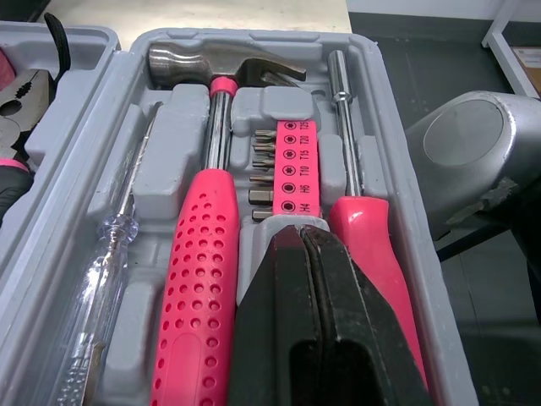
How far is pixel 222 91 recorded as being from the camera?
0.147m

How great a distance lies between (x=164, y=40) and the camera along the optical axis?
0.531ft

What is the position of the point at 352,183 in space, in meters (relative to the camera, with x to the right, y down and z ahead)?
(0.031, -0.008, 0.127)

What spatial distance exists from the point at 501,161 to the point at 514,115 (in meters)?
0.032

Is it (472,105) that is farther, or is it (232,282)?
(472,105)

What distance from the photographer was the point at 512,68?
1101 mm

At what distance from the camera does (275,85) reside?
14.8 centimetres

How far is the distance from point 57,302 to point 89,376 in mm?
23

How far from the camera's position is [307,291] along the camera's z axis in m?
0.065

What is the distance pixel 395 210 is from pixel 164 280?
0.081 metres

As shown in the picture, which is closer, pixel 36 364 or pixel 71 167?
pixel 36 364

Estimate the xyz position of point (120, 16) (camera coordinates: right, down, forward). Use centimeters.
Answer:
(-9.3, -11.6, 20.3)

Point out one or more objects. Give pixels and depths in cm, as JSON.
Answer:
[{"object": "hammer", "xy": [207, 255], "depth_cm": 10.0}, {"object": "bit holder", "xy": [290, 169], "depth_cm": 12.5}]

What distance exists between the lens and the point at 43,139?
0.407 feet

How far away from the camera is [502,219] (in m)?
0.250

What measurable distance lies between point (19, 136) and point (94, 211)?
0.162 feet

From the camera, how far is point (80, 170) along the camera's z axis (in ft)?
0.367

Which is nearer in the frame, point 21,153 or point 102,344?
point 102,344
